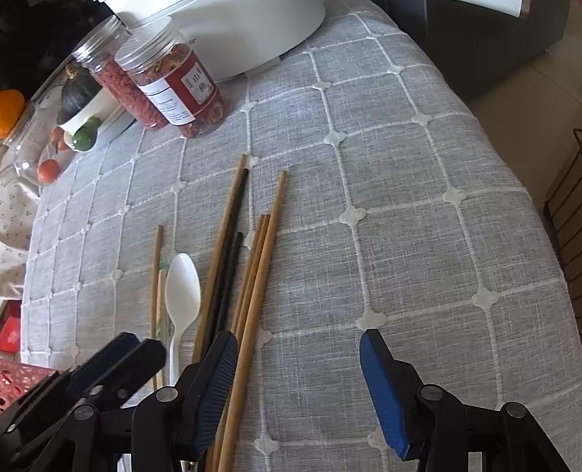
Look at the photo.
[request] Depth order question: does point [417, 135] come after point [501, 164] going away from the camera?
[reply] Yes.
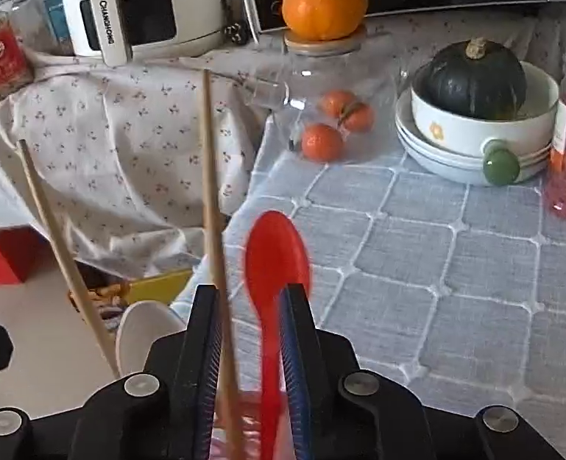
[request] Depth order question: does point [73, 204] come after point [425, 236] going away from the camera?
[reply] Yes.
